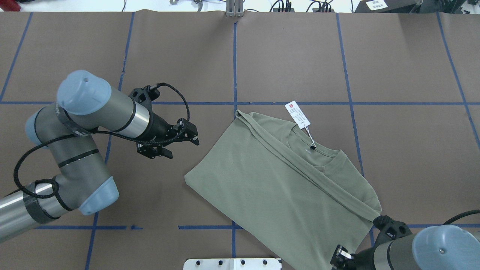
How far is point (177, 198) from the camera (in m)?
0.788
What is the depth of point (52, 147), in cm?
48.4
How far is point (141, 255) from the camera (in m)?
0.730
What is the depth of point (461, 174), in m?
0.822
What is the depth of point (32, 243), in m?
0.735
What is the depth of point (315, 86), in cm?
92.7
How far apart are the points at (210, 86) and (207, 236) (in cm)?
49.6
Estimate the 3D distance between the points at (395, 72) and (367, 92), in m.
0.138
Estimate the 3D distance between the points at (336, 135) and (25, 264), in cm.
97.2
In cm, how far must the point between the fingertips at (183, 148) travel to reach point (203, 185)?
13.5
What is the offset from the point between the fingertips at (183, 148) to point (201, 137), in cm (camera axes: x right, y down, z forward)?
2.6, -2.9, 14.3
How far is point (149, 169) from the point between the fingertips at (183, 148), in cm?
18.4
